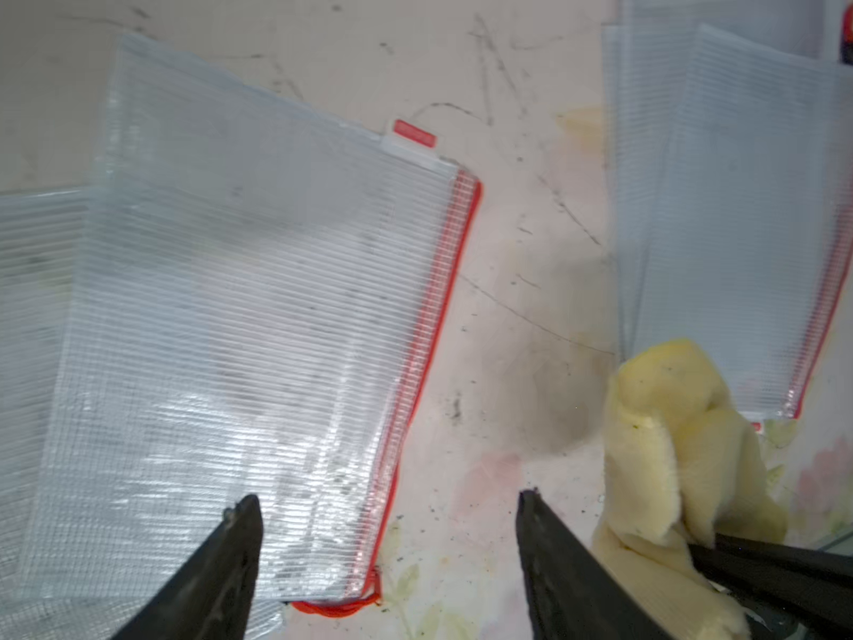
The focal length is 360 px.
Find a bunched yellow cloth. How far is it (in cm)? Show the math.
Location: (671, 444)
Opposite edges: (604, 481), (773, 499)
Size in pixels = √((773 − 604)² + (499 − 481)²) = 170 px
Physical size ≈ 7.5 cm
Depth = focal length × physical size ÷ size in pixels = 360 × 7.5 ÷ 170 = 15.9 cm
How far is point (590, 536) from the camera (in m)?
0.27
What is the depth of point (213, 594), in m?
0.07
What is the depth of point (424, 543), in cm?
23.2
